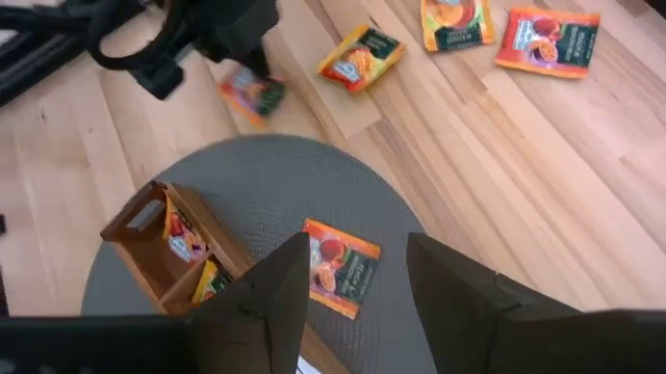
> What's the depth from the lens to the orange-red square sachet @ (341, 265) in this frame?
Its depth is about 11.9 inches.
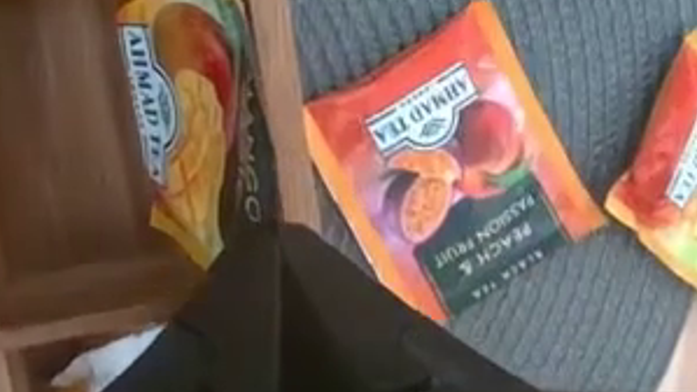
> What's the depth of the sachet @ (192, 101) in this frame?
Its depth is about 5.8 inches.
